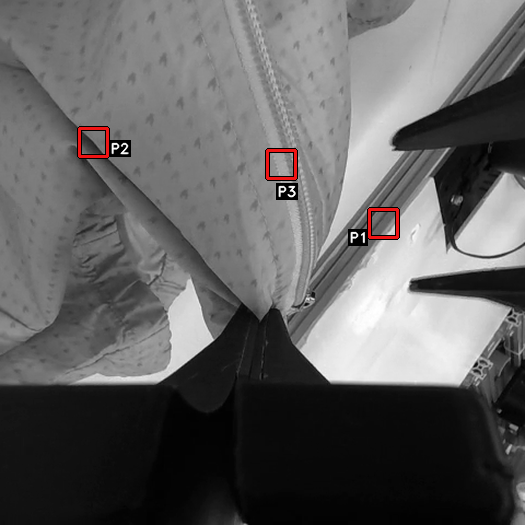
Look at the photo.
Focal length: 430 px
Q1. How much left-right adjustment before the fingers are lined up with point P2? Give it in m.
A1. left 0.046

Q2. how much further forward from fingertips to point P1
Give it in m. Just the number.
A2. 0.186

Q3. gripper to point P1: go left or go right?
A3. right

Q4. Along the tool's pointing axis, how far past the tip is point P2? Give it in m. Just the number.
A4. 0.020

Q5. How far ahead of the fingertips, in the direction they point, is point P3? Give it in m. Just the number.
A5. 0.011

